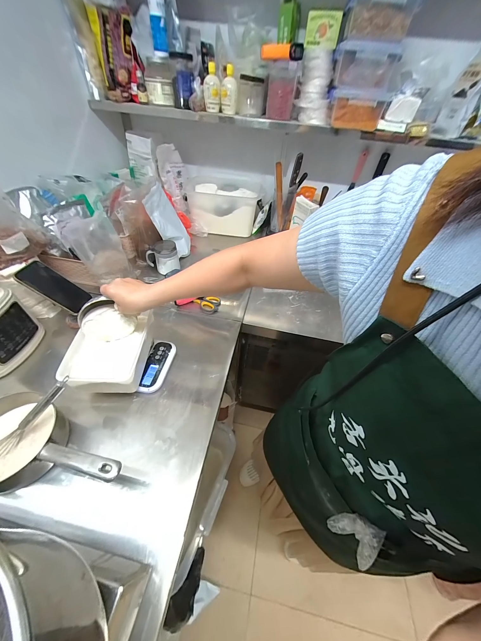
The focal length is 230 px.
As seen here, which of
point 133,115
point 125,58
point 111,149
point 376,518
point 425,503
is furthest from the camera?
point 111,149

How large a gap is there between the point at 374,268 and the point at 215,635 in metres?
1.30

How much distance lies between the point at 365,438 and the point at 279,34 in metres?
1.05

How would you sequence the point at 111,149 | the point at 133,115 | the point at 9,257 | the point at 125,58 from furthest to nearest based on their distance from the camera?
the point at 111,149
the point at 133,115
the point at 125,58
the point at 9,257

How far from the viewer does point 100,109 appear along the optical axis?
86.0 centimetres

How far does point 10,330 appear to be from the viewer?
1.756 ft

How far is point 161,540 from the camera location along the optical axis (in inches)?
15.29

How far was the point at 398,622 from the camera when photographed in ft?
2.82

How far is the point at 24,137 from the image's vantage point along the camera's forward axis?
1.07m

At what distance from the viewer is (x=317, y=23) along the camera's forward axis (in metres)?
0.66

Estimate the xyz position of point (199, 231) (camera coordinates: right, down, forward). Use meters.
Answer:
(-0.200, -0.431, 1.108)

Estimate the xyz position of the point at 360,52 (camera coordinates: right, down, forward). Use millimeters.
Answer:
(327, -733, 622)

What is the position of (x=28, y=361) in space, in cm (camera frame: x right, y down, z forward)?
(-55.1, 10.7, 59.2)

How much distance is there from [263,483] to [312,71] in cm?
143.3

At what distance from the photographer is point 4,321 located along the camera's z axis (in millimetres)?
518

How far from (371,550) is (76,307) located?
777 millimetres

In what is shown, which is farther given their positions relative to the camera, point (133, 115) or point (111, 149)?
point (111, 149)

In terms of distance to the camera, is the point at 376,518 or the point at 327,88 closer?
the point at 376,518

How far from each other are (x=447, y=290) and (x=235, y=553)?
128.9 centimetres

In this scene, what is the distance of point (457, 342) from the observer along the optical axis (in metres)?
0.17

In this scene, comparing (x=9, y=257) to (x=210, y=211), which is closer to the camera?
(x=9, y=257)

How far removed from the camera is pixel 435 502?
8.34 inches

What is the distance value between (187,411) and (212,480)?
570mm
